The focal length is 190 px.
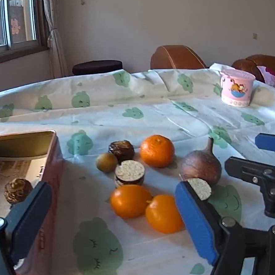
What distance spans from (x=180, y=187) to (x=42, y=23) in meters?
2.495

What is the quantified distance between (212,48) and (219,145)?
8.315 feet

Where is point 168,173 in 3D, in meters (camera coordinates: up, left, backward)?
(-0.046, -0.040, -0.239)

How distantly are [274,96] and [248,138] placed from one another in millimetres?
239

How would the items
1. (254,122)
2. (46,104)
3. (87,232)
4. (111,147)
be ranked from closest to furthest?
(87,232) < (111,147) < (254,122) < (46,104)

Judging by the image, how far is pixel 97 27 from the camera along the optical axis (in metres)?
2.179

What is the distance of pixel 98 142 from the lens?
301 millimetres

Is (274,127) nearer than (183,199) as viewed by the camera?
No

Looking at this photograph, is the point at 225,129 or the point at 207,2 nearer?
the point at 225,129

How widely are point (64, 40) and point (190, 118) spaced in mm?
2510

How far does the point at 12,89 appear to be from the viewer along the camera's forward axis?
15.96 inches

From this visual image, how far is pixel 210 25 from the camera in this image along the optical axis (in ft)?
6.980

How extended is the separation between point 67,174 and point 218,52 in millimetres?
2731

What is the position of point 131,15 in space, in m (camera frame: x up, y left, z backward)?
(1.586, 0.030, -2.105)

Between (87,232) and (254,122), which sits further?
(254,122)

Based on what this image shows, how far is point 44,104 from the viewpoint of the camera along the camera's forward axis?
0.405m

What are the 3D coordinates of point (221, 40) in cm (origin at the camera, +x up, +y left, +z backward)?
(132.5, -122.0, -222.6)

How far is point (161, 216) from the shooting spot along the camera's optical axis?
15.4cm

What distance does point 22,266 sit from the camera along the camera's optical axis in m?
0.085

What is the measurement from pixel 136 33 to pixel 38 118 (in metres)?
2.300

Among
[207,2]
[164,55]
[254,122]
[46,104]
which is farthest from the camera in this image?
[207,2]

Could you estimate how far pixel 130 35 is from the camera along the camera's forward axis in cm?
224.9

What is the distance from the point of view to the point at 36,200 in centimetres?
8.7
